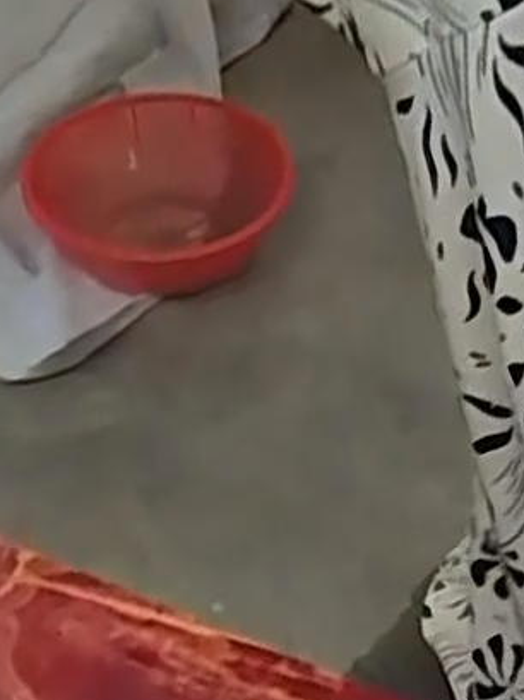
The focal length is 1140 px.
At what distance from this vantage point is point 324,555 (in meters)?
1.325

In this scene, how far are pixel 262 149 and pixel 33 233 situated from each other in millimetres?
372

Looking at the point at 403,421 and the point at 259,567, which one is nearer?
the point at 259,567

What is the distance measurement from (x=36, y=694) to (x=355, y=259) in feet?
4.258

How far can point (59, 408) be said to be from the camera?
1499mm

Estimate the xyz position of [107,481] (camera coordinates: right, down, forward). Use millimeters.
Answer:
(-190, 162, 1396)

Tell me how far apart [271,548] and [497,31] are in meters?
1.089

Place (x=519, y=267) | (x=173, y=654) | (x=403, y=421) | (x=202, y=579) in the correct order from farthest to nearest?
(x=403, y=421), (x=202, y=579), (x=173, y=654), (x=519, y=267)

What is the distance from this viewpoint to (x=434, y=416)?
4.742 feet

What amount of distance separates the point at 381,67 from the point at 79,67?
1784 mm

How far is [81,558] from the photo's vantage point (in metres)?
1.299

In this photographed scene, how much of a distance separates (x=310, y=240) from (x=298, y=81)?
289 millimetres

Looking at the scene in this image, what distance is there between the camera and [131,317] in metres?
1.610

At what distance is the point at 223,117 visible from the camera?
1.769 metres

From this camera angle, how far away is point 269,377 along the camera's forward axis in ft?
5.092

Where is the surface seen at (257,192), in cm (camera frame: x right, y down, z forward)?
(-0.6, -23.9, 176.0)

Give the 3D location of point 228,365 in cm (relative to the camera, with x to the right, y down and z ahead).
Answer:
(-4.6, 2.2, 157.0)

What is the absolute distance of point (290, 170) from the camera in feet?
5.778

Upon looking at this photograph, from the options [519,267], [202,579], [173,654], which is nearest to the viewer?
[519,267]

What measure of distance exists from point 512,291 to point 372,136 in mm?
1528

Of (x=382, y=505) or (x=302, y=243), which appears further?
(x=302, y=243)

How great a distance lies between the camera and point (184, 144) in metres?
1.746

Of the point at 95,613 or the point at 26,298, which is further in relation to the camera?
the point at 26,298
